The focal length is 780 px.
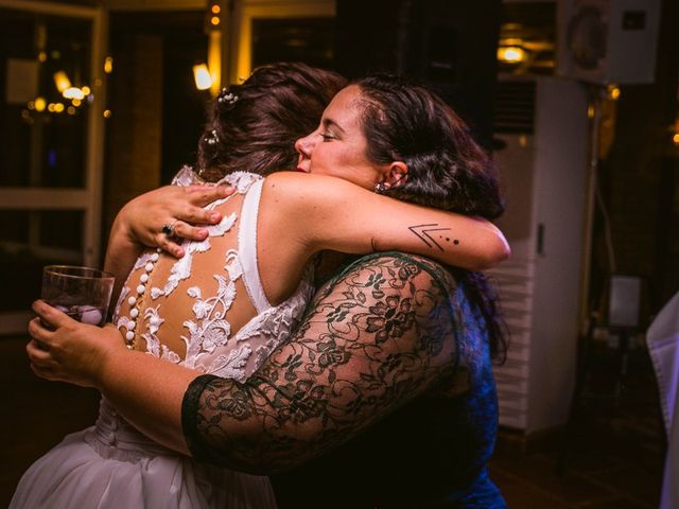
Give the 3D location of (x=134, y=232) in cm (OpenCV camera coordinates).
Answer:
(-41, -4, 155)

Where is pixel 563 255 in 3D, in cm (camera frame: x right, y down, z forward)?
(129, 0, 445)

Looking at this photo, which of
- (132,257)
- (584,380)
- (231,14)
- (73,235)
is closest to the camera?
(132,257)

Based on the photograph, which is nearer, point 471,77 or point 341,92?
point 341,92

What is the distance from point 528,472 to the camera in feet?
13.4

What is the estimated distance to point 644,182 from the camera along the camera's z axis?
7.92 meters

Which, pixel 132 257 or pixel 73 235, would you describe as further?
pixel 73 235

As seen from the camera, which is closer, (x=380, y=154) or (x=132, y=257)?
(x=380, y=154)

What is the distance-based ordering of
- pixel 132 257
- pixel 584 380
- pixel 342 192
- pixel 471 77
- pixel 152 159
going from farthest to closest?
pixel 152 159
pixel 584 380
pixel 471 77
pixel 132 257
pixel 342 192

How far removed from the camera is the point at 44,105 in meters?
6.62

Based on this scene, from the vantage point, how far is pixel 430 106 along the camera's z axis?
135 cm

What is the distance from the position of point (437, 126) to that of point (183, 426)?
0.66m

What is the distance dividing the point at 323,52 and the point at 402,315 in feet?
24.3

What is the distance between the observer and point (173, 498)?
1.28m

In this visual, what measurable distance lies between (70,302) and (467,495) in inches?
30.2

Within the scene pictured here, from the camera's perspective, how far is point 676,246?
7.64m

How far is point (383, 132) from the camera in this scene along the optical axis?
1.35 m

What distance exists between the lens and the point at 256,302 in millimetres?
1302

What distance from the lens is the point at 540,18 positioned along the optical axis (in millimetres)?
6066

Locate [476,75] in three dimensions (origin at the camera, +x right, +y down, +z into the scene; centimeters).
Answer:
(57, -74, 323)

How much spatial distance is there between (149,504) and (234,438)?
1.01ft

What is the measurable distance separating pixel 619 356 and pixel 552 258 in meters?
0.68

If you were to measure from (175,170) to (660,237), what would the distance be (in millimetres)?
5578
